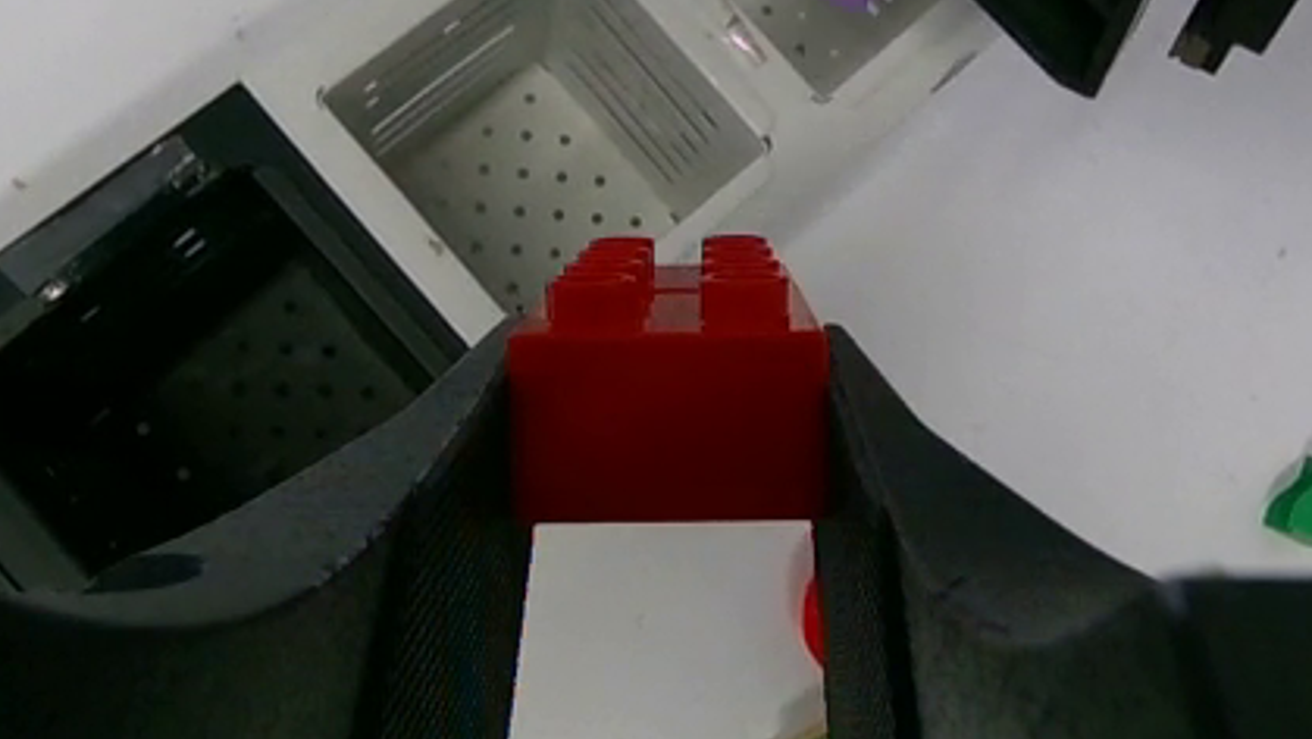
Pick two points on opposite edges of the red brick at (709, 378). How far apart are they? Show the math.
Actual size ~ 3.2 cm
Edge pixels: (508, 382), (827, 376)
Size in pixels = sqrt((827 - 508)**2 + (382 - 376)**2) = 319 px
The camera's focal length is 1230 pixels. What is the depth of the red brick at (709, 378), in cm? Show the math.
Distance from the camera = focal length * actual size / size in pixels = 1230 * 3.2 / 319 = 12.3 cm
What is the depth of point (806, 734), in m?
0.39
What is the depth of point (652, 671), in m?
0.39
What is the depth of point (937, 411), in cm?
42.7
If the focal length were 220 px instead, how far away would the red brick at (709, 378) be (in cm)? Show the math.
Distance from the camera = focal length * actual size / size in pixels = 220 * 3.2 / 319 = 2.2 cm
